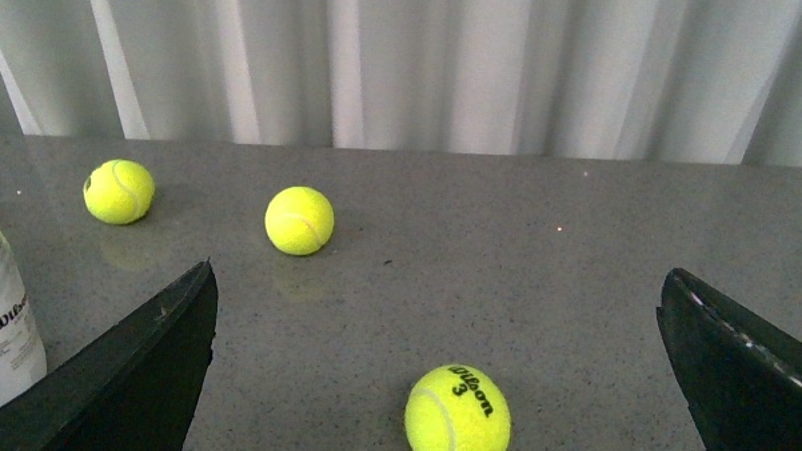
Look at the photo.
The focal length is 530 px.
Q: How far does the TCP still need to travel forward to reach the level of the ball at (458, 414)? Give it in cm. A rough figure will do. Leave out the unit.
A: 12
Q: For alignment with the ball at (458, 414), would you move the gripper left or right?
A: right
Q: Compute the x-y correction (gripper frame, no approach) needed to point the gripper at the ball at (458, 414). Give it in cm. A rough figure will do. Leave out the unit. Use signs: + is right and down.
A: 4, 22
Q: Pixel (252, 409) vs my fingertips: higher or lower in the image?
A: lower
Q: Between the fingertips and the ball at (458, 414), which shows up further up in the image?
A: the fingertips
